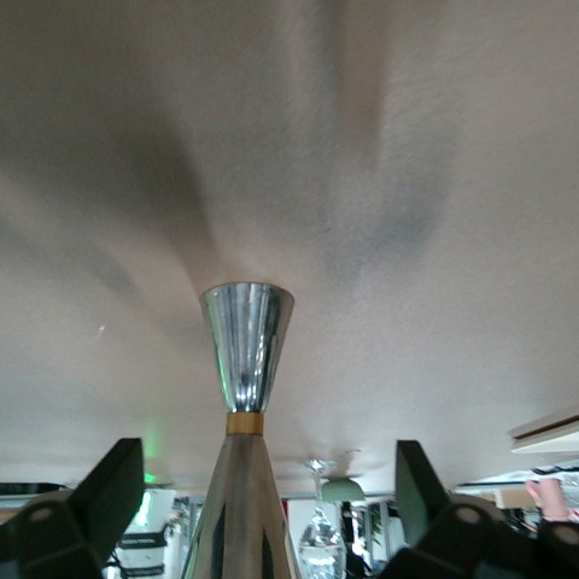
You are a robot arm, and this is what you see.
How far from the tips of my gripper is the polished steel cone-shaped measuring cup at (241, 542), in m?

0.024 meters

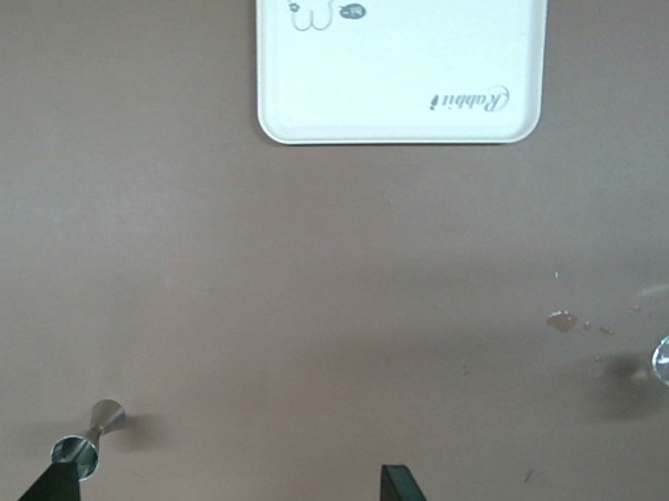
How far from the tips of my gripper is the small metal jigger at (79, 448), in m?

0.386 meters

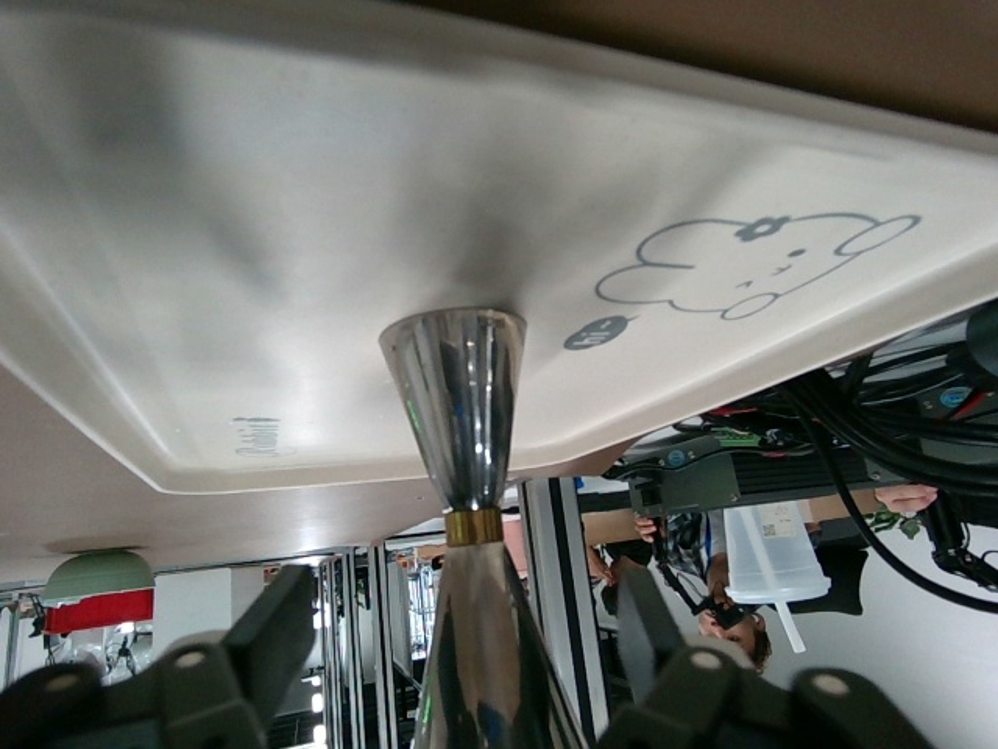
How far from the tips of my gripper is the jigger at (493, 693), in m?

0.037 meters

